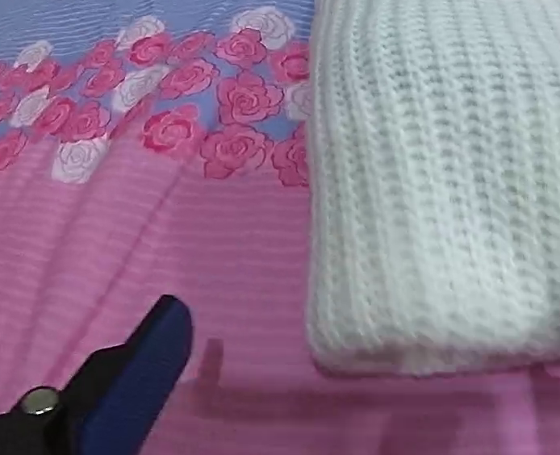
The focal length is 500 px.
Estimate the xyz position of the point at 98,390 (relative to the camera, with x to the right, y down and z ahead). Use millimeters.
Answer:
(-34, 30, 84)

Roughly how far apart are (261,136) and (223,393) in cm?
11.8

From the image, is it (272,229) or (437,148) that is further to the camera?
(272,229)

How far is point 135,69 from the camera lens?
273mm

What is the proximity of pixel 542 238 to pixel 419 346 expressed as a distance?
0.137 ft

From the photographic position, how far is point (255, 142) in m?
0.22

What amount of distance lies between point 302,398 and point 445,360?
0.05m

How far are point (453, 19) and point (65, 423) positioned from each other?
0.15m

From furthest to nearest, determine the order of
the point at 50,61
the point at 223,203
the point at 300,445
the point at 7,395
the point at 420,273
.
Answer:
the point at 50,61, the point at 223,203, the point at 7,395, the point at 300,445, the point at 420,273

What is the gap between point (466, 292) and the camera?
11.1 cm

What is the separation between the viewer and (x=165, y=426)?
14.3 centimetres

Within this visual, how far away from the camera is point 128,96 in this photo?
0.848ft

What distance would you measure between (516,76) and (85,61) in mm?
270

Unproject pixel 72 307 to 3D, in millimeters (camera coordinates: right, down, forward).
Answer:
(-78, 31, 174)

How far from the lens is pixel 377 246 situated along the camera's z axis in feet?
0.39

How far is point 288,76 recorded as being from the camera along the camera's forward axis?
248 millimetres

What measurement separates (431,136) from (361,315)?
0.05 meters

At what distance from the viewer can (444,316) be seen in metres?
0.11

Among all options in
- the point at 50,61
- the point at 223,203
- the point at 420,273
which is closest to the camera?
the point at 420,273

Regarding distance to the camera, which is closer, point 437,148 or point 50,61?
point 437,148

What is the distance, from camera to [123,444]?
0.09m

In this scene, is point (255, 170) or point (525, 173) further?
point (255, 170)

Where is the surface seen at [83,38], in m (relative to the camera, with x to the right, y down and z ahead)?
(-0.146, -0.127, 0.318)
